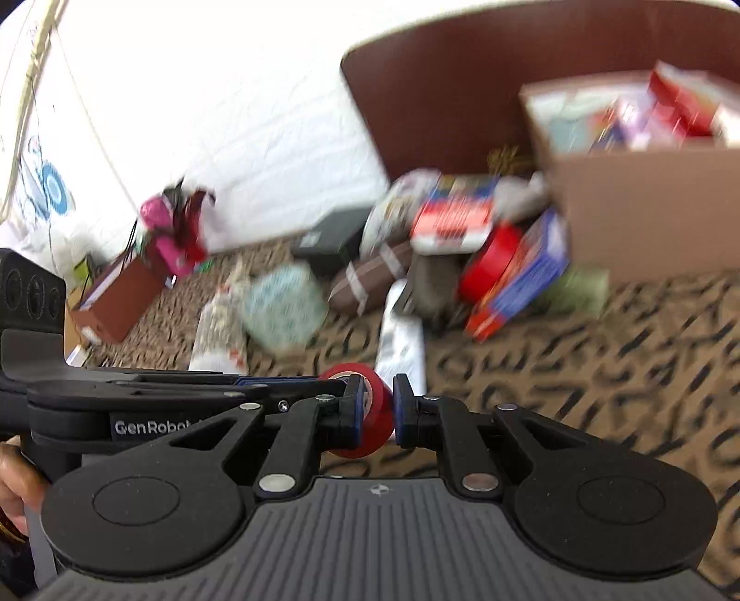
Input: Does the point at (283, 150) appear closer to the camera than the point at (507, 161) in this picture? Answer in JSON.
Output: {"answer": false}
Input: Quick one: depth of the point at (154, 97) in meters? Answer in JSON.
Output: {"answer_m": 0.51}
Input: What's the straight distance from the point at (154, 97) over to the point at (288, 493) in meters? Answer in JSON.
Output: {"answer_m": 0.78}
